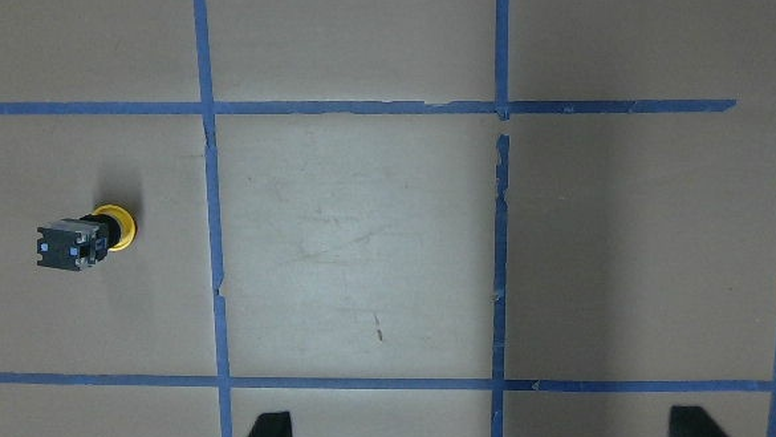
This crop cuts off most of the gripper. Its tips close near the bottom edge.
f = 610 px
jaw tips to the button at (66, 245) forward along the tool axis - 29 centimetres
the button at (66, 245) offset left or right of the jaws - Left 28 centimetres
